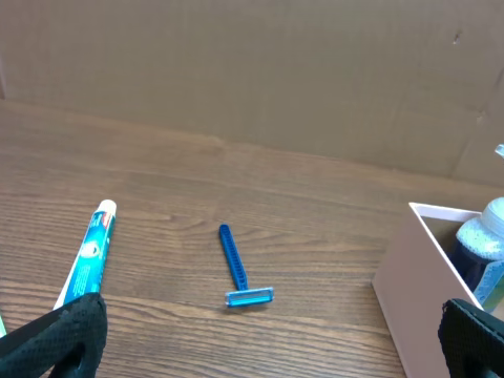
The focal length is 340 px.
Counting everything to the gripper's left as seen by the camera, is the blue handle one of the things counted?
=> yes
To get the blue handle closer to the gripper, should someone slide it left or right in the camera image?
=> right
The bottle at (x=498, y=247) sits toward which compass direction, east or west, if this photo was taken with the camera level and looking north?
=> east
